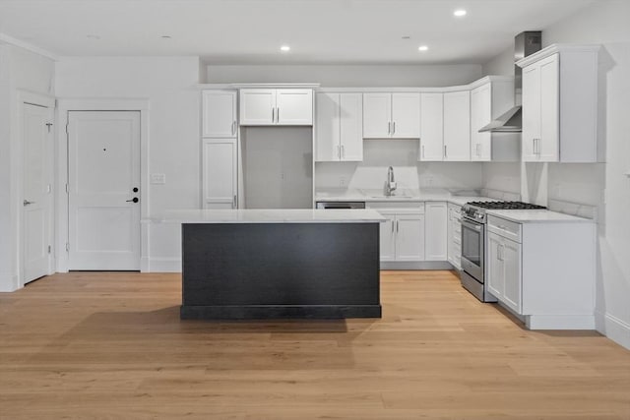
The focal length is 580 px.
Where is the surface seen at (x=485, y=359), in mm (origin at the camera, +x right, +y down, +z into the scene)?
(1151, 1009, 3926)

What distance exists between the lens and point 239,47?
21.5 feet

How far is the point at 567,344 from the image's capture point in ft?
14.0

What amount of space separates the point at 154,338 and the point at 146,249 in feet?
9.88

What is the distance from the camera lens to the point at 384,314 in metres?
5.16

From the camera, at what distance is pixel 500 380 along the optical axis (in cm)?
353

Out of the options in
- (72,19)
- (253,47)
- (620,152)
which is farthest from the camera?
(253,47)

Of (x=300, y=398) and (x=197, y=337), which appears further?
(x=197, y=337)

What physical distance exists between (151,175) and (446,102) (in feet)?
12.5

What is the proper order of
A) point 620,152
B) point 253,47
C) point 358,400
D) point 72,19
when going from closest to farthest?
point 358,400 → point 620,152 → point 72,19 → point 253,47

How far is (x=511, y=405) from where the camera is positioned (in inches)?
124

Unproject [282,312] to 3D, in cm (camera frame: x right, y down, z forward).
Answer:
(-28, 87, 497)

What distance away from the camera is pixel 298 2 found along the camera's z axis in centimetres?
475

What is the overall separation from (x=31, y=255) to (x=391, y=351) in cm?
463

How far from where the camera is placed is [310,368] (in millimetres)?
3748

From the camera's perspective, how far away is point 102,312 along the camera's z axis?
5.27 m

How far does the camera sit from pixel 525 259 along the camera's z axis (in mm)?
4605

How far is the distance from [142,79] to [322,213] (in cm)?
339

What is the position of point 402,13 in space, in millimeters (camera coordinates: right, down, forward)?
(764, -1727, 5109)

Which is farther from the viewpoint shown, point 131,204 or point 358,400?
point 131,204

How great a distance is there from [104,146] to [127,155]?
31cm

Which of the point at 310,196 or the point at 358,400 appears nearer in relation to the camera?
the point at 358,400

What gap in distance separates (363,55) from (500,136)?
1886 mm
